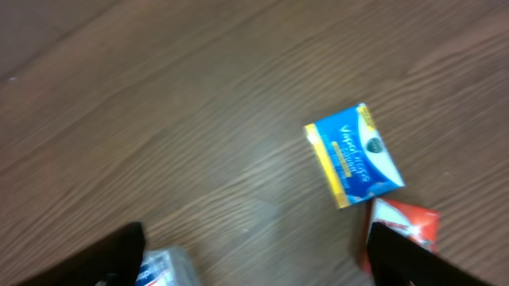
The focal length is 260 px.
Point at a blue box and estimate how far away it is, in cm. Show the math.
Position in the image: (363, 175)
Edges: (335, 114), (372, 197)
Span in pixels = √((372 − 335)² + (197 − 114)²) = 91 px
Physical span ≈ 11.1 cm
Depth = focal length × physical span / span in pixels = 260 × 11.1 / 91 = 31.7 cm
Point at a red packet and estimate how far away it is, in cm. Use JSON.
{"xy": [412, 219], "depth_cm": 29.4}
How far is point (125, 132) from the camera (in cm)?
40.3
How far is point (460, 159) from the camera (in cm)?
32.5
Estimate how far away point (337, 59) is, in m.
0.372
